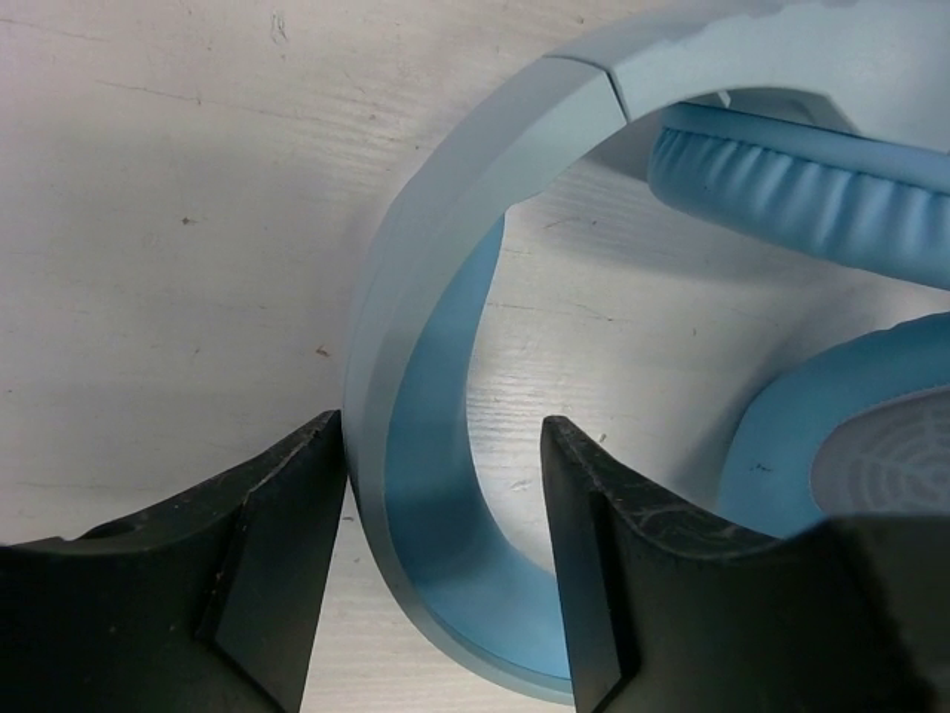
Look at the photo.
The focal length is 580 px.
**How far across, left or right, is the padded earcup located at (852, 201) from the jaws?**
3.0 inches right

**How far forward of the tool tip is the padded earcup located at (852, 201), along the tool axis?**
~0.3 inches

